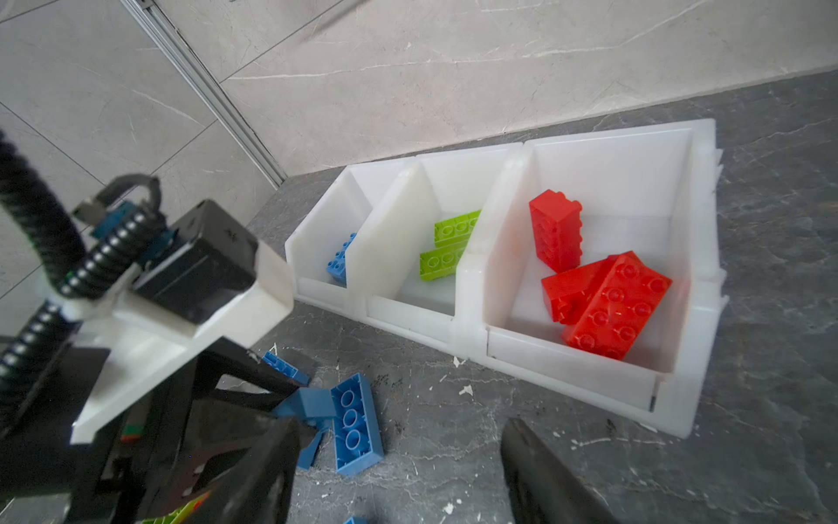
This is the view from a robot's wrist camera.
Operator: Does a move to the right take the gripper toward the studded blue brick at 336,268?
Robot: no
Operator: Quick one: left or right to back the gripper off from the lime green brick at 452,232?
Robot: left
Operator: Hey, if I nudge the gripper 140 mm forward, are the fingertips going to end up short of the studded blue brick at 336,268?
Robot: yes
